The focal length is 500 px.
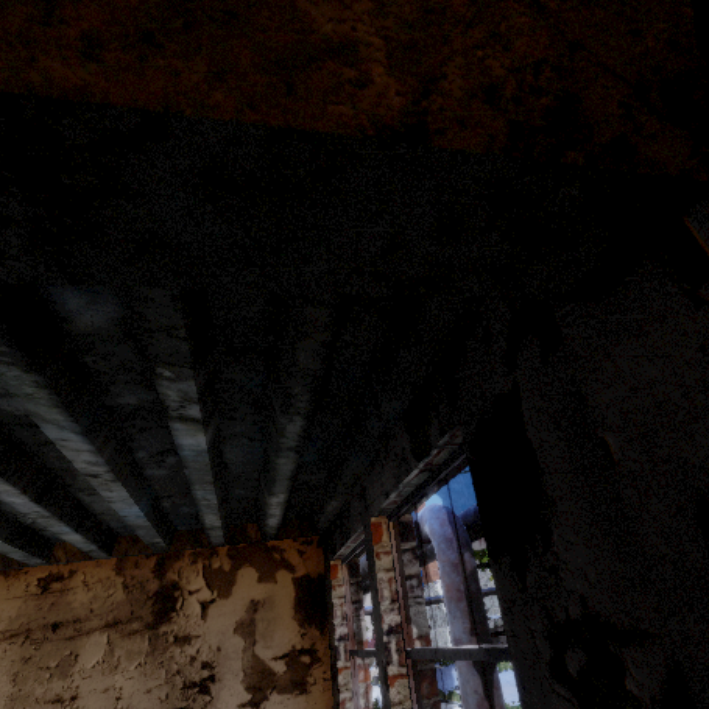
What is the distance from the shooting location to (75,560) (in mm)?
5109

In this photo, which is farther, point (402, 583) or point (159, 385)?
point (402, 583)

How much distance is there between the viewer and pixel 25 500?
10.8 feet

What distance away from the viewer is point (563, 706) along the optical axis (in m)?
1.31

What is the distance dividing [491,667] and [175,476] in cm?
569

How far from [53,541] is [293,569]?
2277mm

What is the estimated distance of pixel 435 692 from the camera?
3.01 meters

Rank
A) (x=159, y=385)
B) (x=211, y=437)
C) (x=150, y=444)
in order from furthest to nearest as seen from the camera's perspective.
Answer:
(x=150, y=444)
(x=211, y=437)
(x=159, y=385)

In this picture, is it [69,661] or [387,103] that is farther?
[69,661]

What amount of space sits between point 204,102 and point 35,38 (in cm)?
14

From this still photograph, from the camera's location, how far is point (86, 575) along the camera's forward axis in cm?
514

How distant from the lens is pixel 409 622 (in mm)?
3139

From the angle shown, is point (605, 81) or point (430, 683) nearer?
point (605, 81)

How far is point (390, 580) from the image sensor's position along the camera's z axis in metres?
3.28

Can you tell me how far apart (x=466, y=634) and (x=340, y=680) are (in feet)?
10.3

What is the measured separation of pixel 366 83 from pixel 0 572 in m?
6.06

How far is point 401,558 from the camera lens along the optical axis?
3316 mm

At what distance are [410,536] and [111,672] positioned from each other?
10.9ft

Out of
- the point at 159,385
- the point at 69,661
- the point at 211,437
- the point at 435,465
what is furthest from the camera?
the point at 69,661

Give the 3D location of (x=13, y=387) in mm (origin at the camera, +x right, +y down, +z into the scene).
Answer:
(-1281, 120, 2027)

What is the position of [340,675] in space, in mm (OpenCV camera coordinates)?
(-101, 2925, 4677)

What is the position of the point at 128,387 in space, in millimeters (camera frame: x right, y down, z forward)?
(-1053, 150, 2474)

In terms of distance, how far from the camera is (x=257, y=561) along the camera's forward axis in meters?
5.44
